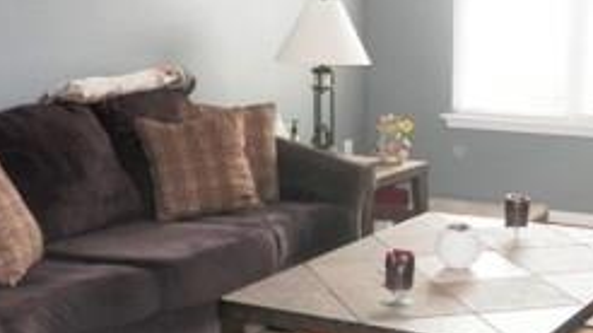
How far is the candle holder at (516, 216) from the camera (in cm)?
367.5
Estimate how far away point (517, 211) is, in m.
3.632
